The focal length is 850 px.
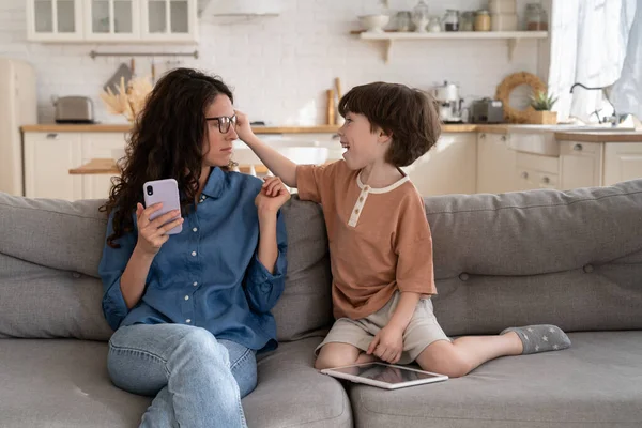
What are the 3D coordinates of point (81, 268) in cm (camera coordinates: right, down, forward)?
(-61, 14, 218)

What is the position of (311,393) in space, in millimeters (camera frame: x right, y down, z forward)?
(-19, 374, 1774)

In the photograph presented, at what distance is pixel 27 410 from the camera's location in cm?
167

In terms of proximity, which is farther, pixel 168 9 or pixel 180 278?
pixel 168 9

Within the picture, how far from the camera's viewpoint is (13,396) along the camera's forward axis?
5.72 ft

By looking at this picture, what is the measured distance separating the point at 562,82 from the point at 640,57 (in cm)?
187

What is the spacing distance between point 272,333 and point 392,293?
32 centimetres

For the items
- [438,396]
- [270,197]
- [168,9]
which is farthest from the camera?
[168,9]

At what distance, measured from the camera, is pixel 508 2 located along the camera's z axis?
674 cm

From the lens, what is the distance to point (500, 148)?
19.4ft

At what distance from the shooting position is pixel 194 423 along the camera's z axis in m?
1.62

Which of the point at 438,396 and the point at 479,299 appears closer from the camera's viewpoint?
the point at 438,396

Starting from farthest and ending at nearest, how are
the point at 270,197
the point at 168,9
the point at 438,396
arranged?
the point at 168,9 > the point at 270,197 > the point at 438,396

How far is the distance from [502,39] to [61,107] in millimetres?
3527

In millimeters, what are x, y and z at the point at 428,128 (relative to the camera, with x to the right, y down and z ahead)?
(275, -217, 2172)

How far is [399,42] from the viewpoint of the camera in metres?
6.88

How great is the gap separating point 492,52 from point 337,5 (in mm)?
1315

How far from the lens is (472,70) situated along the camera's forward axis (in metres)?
6.91

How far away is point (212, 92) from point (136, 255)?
1.48ft

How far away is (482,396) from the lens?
177 cm

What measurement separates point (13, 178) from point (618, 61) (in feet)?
14.0

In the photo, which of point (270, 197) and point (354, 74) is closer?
point (270, 197)

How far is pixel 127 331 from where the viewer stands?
1.91m
